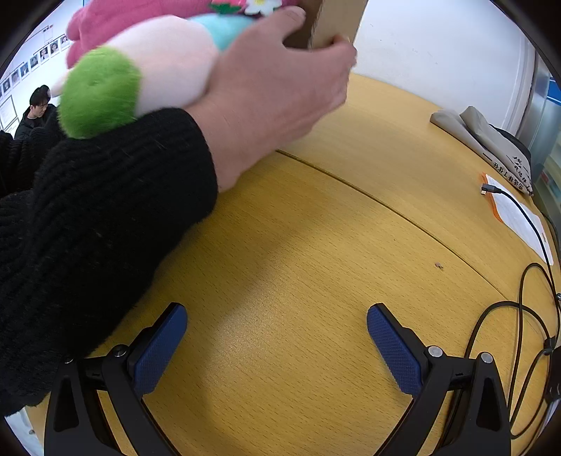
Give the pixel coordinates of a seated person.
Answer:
(35, 112)

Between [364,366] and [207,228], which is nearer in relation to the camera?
[364,366]

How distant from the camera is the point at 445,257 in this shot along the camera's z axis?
0.128 m

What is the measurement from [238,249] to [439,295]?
0.137 meters

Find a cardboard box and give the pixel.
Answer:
(336,21)

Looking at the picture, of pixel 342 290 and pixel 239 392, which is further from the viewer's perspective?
pixel 342 290

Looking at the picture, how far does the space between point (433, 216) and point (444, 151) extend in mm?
198

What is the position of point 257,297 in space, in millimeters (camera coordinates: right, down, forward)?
(-11, 30, 115)

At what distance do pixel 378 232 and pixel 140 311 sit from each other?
166mm

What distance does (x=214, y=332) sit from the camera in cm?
10.2

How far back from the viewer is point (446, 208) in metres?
0.161

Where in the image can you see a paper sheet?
(518,218)

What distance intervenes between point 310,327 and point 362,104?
0.416 m

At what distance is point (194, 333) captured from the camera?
0.101 metres

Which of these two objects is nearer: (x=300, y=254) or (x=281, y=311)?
(x=281, y=311)

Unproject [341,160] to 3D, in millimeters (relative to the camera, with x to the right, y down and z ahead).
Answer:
(63, -81, 197)

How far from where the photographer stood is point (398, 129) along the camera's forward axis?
26.8cm

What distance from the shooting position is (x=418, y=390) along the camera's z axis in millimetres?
50

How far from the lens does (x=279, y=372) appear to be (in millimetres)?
91

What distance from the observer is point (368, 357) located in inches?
3.66

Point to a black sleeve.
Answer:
[153,169]

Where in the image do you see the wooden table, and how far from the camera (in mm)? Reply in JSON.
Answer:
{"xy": [315, 263], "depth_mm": 127}

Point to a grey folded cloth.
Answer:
[487,140]
